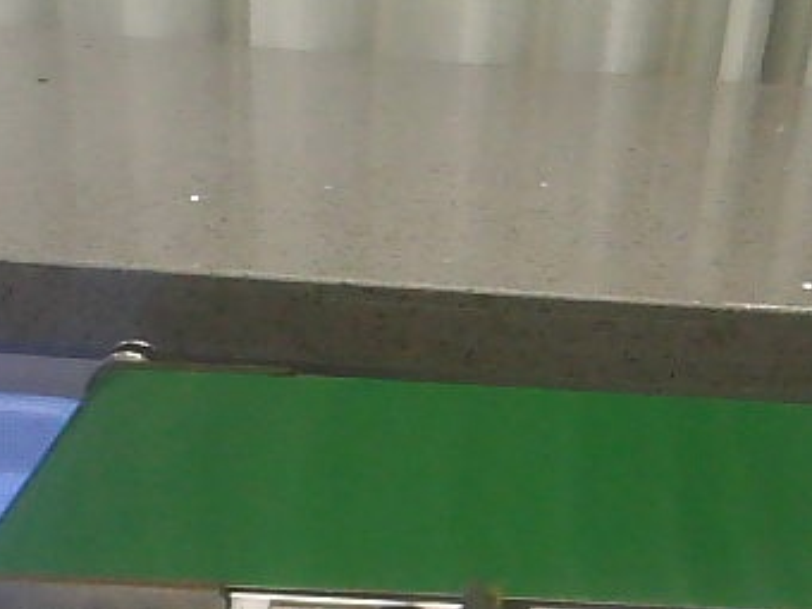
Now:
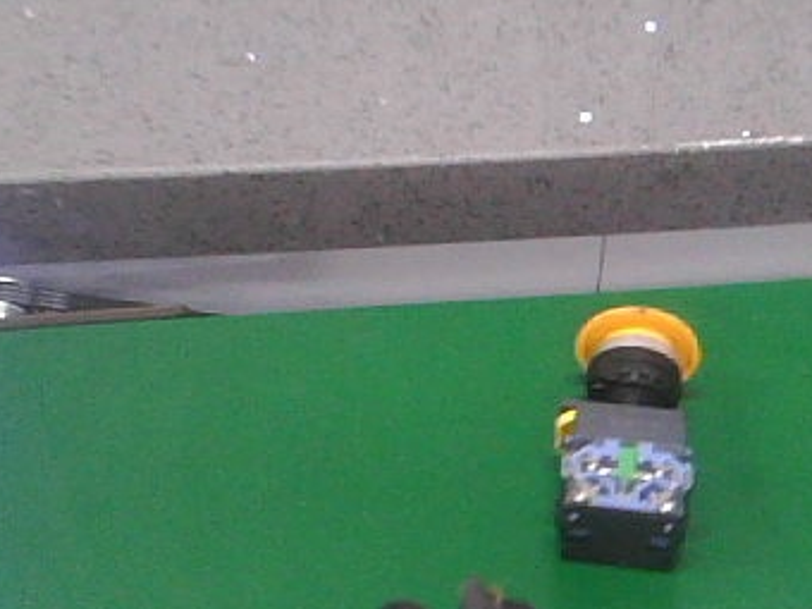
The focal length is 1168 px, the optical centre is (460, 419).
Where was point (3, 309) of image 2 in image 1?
[139, 358]
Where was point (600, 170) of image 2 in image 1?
[657, 319]
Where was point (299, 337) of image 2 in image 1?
[389, 394]
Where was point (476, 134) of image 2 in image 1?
[553, 284]
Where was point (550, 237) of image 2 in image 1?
[609, 380]
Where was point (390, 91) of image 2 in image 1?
[483, 258]
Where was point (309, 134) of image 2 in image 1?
[413, 271]
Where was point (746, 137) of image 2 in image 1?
[782, 305]
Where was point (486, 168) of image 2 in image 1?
[560, 305]
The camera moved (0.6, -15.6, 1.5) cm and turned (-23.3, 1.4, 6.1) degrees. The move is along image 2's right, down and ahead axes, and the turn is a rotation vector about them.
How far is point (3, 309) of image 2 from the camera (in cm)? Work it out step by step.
Match in image 1: (139, 358)
Lens distortion: small
Corrected for the turn = (139, 358) rotated by (23.3, -1.4, -6.1) degrees = (39, -117)
Disparity in y = -117 - 309 = -426 px
Pixels from centre = -117 - 419 = -536 px
Depth = (focal length × move down - pixels from centre × move ahead) / disparity = (1168 × (-15.6) - (-536) × 1.5) / (-426) = (-18220.8 - (-804)) / (-426) = -17416.8 / (-426) = 40.9 cm
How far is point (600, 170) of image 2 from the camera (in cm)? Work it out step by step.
Match in image 1: (657, 319)
Lens distortion: small
Corrected for the turn = (657, 319) rotated by (23.3, -1.4, -6.1) degrees = (611, -228)
Disparity in y = -228 - 170 = -398 px
Pixels from centre = -228 - 419 = -647 px
Depth = (focal length × move down - pixels from centre × move ahead) / disparity = (1168 × (-15.6) - (-647) × 1.5) / (-398) = (-18220.8 - (-970.5)) / (-398) = -17250.3 / (-398) = 43.3 cm
